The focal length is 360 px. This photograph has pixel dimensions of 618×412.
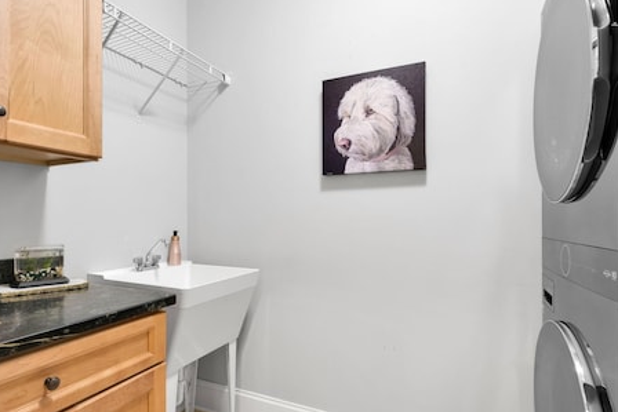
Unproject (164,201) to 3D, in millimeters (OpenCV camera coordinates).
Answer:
(-855, -22, 2018)

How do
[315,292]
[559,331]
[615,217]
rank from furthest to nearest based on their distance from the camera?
[315,292], [559,331], [615,217]

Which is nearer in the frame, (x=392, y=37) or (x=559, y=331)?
(x=559, y=331)

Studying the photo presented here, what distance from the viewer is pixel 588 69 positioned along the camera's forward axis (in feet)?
2.86

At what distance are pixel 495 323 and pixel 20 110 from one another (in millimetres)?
1913

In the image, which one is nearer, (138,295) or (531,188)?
(138,295)

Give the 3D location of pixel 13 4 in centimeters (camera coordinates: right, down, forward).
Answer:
(-85, -58, 95)

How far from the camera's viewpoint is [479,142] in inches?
65.5

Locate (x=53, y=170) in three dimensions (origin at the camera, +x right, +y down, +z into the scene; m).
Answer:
(-1.08, -0.15, 1.39)

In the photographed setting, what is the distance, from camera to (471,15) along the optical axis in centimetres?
169

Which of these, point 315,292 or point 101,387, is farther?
point 315,292

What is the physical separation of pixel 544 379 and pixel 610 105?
2.85ft

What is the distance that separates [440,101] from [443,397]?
1.32m

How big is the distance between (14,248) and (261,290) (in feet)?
3.92

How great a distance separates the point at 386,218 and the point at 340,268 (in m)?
0.34

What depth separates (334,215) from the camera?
1876mm

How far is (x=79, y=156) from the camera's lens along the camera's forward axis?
1.19 m

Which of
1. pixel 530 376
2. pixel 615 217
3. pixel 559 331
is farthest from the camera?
pixel 530 376

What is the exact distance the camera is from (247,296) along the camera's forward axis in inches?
71.9

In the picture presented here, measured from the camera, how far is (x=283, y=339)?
195 cm

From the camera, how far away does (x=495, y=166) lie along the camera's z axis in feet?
5.37

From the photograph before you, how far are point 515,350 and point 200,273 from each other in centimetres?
151

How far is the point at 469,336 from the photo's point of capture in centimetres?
165
